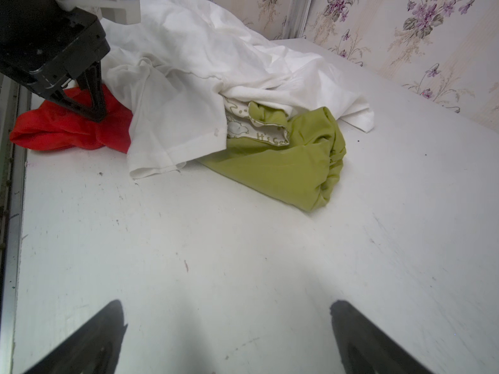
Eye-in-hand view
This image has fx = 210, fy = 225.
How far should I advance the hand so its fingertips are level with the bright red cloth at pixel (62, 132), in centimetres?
~18.0 cm.
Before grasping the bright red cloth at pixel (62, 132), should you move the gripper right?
No.
